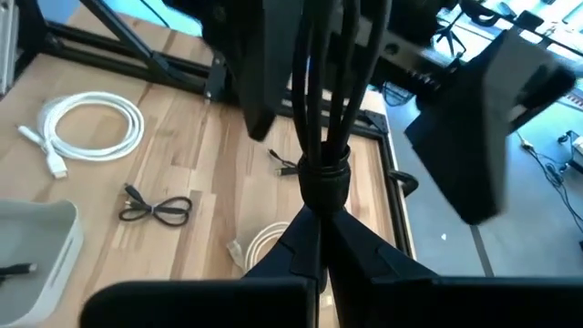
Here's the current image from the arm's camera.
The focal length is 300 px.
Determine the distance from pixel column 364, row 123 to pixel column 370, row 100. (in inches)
It comes to 3.8 inches.
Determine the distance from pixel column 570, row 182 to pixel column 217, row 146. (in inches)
It comes to 135.1 inches.
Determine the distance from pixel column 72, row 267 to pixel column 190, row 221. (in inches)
It comes to 6.4 inches.
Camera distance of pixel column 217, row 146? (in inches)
The camera is 22.7 inches from pixel column 217, row 146.
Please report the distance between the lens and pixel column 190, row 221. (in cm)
Around 48.1 centimeters.
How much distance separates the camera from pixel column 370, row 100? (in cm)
Depth: 81.4 centimeters.
